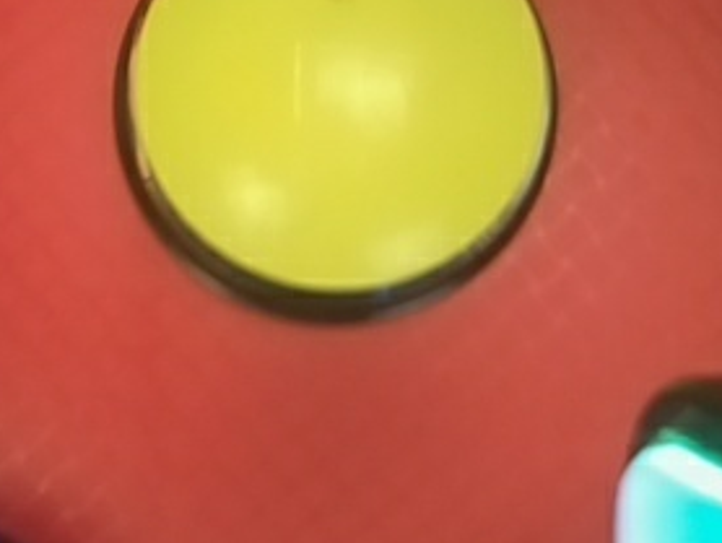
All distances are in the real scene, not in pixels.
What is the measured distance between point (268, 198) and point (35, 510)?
9.0 centimetres

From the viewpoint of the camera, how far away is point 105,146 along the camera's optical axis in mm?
173

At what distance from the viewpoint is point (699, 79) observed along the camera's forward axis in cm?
17.9

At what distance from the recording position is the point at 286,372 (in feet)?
0.587

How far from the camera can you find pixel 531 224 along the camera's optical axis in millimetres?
179

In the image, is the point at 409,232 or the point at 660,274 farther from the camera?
the point at 660,274

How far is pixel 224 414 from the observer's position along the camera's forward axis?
0.179m

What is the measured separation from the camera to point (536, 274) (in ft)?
0.591

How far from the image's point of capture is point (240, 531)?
0.594ft

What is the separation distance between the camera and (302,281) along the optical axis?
0.469 feet

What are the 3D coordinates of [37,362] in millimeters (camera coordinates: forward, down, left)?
(176, 19, 67)

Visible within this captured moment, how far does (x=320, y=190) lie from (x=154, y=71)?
0.112 feet

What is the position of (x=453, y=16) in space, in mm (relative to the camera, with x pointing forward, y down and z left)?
(140, -42, -15)

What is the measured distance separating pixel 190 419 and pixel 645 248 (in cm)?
10.1

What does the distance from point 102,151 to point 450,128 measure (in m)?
0.075

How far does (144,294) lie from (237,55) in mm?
61

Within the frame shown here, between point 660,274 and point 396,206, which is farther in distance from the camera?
point 660,274

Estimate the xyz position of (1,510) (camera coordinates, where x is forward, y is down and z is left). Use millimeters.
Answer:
(178, 51, 75)

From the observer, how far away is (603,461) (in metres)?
0.184

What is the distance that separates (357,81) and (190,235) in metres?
0.038
